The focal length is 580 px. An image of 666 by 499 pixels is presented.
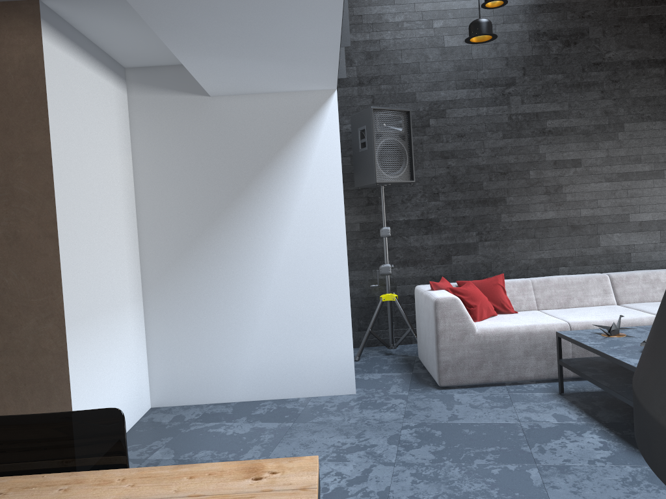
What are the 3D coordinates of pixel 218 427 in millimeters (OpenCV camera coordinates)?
(-737, 1156, 3725)

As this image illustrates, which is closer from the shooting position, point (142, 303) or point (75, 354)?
point (75, 354)

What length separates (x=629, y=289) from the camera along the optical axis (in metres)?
4.91

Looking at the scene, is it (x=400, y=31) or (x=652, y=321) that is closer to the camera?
(x=652, y=321)

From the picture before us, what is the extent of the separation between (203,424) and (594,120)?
186 inches

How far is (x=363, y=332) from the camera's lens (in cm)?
588

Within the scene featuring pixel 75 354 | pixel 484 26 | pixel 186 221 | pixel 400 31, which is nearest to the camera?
pixel 75 354

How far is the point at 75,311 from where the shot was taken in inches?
122

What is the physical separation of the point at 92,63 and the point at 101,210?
915 millimetres

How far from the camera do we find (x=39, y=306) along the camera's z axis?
117 inches

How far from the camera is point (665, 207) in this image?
19.3 ft

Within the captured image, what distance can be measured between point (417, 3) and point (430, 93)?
0.90 m

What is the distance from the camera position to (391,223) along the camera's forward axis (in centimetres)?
584

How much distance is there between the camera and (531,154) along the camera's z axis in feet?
19.1

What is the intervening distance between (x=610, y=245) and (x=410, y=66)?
273 centimetres

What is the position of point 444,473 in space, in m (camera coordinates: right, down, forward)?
(0.55, 1.11, 2.82)

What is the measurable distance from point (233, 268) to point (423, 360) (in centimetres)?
180

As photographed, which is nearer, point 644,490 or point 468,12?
point 644,490

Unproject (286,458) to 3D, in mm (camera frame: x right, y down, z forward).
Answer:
(-105, 476, 1307)

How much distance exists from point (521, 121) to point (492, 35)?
226cm

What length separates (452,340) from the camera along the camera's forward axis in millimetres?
4207

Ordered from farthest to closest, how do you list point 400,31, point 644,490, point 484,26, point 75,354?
point 400,31 → point 484,26 → point 75,354 → point 644,490

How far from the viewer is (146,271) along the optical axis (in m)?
4.22
